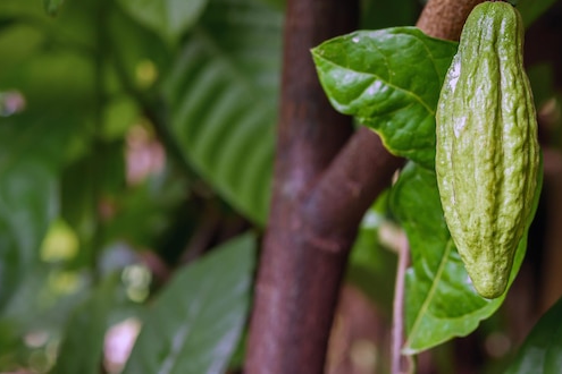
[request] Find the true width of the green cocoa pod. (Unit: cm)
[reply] Roughly 4.9 centimeters
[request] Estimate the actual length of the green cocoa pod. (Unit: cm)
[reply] Roughly 14.5 centimeters
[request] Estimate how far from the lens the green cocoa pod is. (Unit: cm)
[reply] Roughly 51.2 centimeters
